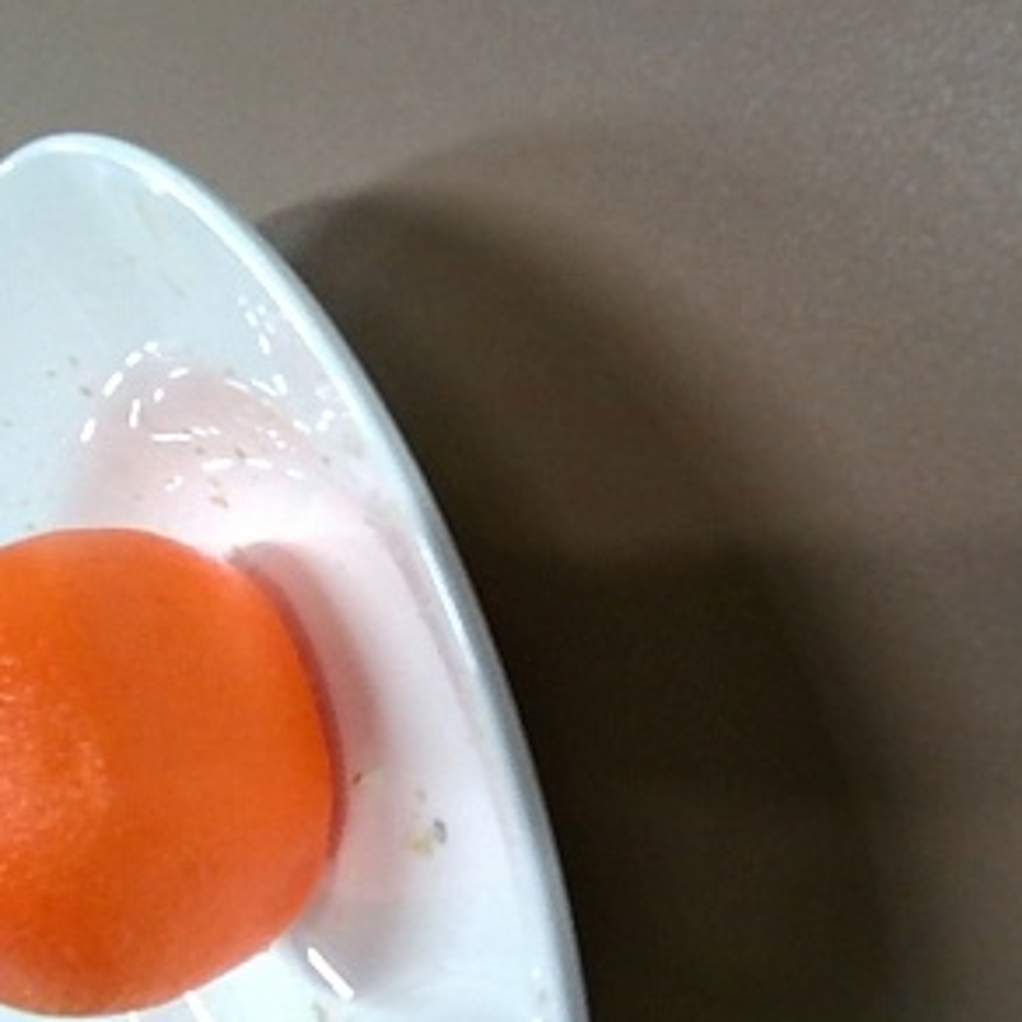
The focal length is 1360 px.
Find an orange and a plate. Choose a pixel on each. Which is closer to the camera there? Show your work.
Orange: pixel (99, 768), depth ≈ 18.0 cm
Plate: pixel (124, 365), depth ≈ 20.9 cm
Depths: 18.0 < 20.9
Closer: orange
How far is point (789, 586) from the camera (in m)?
0.161
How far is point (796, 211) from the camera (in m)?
0.150
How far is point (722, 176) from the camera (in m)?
0.156
